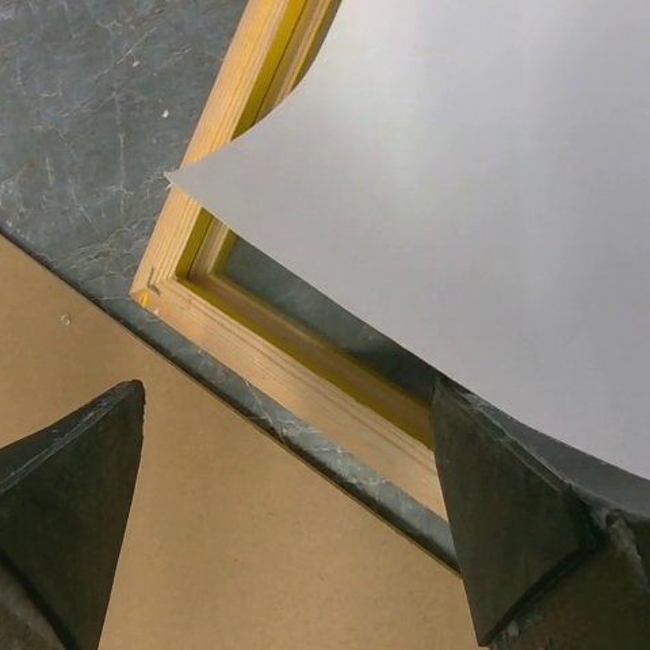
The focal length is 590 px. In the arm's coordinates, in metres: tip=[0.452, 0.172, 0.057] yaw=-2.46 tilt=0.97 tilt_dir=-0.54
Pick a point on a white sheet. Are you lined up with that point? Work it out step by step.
White sheet: at (555, 179)
Going straight down, the gripper lands at: (333, 382)
Gap right in the picture ≈ 0.061 m
Gap up in the picture ≈ 0.058 m
Picture right, in the arm's axes = (cos(yaw), sin(yaw)) = (cos(-2.46), sin(-2.46)) = (-0.777, -0.630)
Picture up, in the arm's axes = (-sin(yaw), cos(yaw)) = (0.630, -0.777)
Move = gap right × picture right + gap up × picture up = 0.061 × (-0.777, -0.630) + 0.058 × (0.630, -0.777) = (-0.011, -0.083) m
New position = tip + move = (0.452, 0.172) + (-0.011, -0.083) = (0.441, 0.089) m
Length of the move = √((-0.011)² + (-0.083)²) = 0.084 m
Lined up (within 0.02 m)? 0.084 ≥ 0.02, so no
